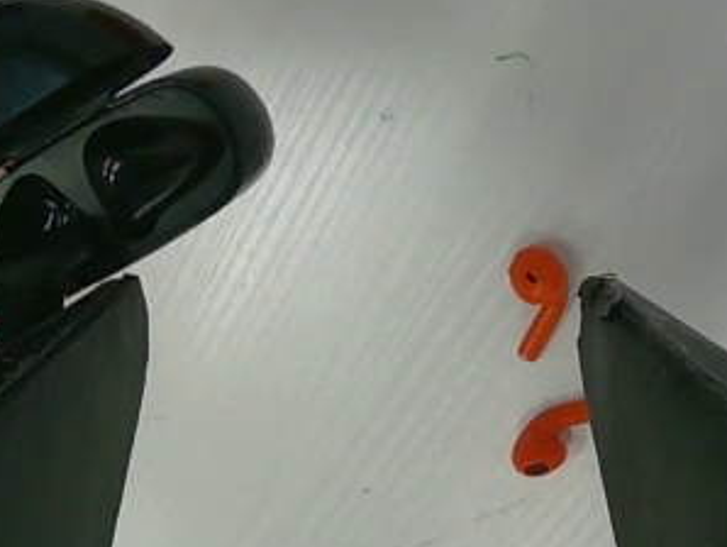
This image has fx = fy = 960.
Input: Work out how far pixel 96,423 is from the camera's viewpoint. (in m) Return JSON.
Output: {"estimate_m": 0.123}
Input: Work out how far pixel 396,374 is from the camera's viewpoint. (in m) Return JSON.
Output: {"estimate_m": 0.286}
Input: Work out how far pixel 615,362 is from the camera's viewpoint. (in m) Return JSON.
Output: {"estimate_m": 0.128}
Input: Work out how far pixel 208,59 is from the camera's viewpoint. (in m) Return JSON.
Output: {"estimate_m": 0.281}
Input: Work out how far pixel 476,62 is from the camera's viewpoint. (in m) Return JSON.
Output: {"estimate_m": 0.260}
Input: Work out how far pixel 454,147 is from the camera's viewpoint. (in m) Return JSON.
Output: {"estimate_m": 0.267}
